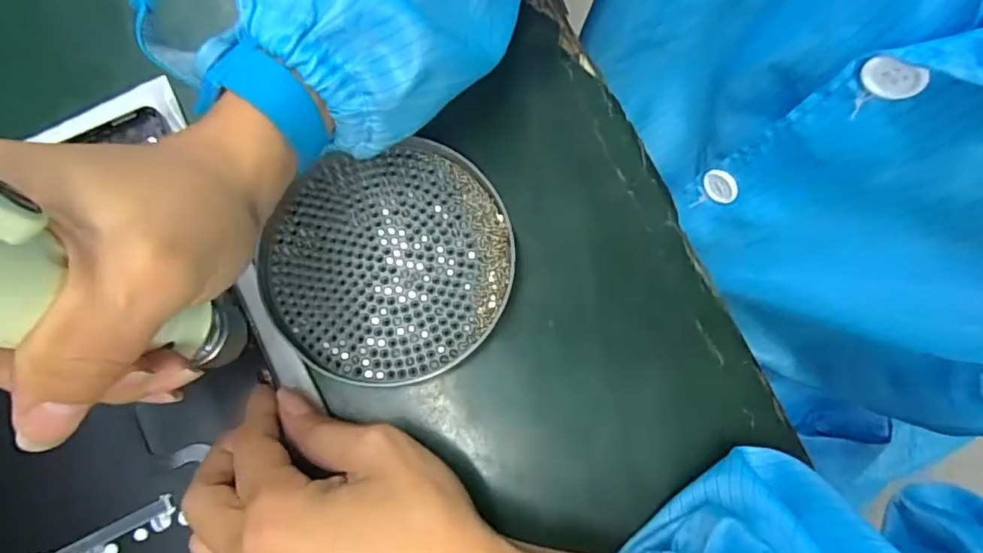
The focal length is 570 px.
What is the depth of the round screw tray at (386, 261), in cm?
26.4
